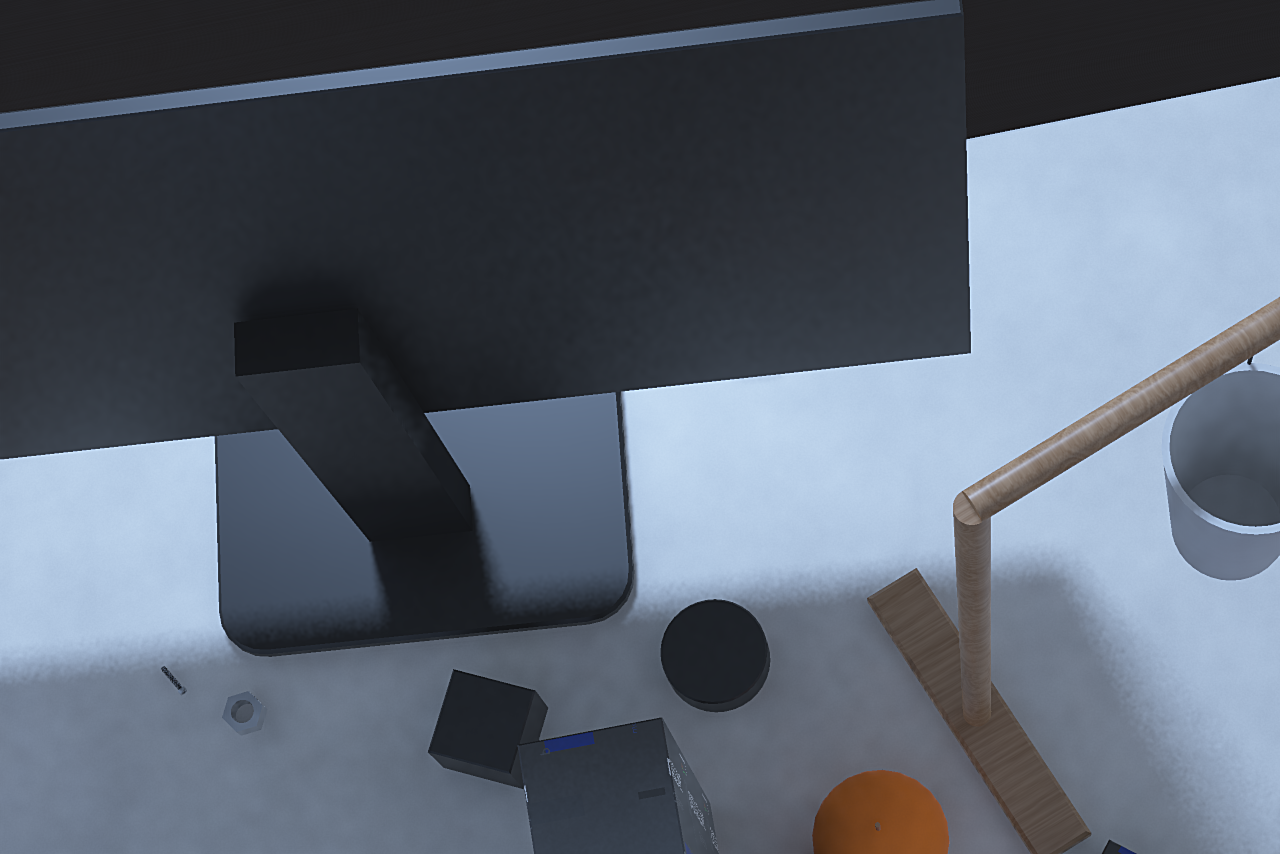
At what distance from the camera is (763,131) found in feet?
3.424

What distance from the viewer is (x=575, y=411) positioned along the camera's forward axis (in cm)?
144.5

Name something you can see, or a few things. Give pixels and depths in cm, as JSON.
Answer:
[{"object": "monitor", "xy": [472, 293], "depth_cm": 118.2}, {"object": "cup", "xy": [1226, 473], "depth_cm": 115.2}]

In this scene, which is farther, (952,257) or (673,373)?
(673,373)

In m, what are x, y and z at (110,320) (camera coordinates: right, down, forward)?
(-0.229, -0.046, 1.181)

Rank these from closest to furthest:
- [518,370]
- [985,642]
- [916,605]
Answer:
[985,642] → [518,370] → [916,605]

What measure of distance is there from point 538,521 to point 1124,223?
1.143 feet

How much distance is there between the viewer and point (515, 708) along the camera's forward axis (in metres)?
1.365

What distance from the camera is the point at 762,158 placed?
106.8 centimetres

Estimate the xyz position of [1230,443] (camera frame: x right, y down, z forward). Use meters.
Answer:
(0.243, 0.007, 1.123)

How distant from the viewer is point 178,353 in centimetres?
122.5

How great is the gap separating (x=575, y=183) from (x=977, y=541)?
211 millimetres

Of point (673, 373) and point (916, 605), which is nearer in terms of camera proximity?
point (673, 373)

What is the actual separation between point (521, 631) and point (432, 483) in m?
0.115

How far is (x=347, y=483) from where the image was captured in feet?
4.390

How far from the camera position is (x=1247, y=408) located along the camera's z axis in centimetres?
108.9

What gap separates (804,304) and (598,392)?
138 mm

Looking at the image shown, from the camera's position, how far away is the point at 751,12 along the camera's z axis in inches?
70.07
